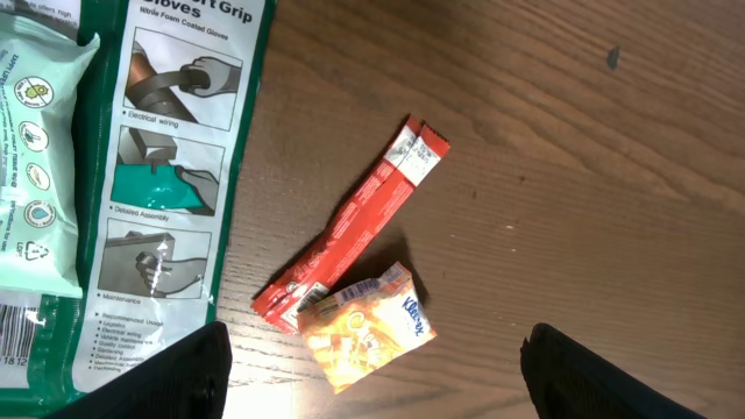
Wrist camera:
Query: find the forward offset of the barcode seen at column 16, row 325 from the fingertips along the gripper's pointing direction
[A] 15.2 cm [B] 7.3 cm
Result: B
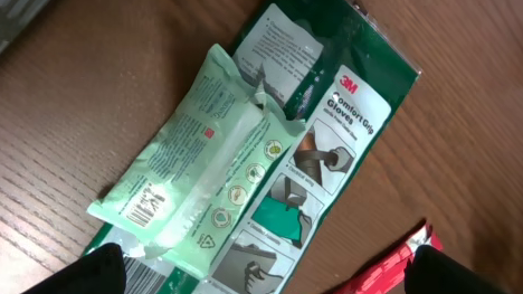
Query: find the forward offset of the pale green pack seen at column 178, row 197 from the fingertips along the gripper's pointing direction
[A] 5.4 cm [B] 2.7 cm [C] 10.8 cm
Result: C
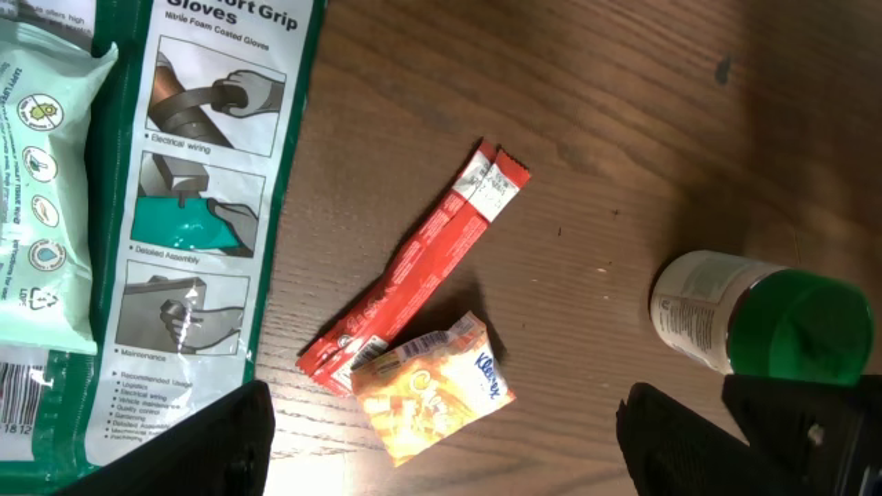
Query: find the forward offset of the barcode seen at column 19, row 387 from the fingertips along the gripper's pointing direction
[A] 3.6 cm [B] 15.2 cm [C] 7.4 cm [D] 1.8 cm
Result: C
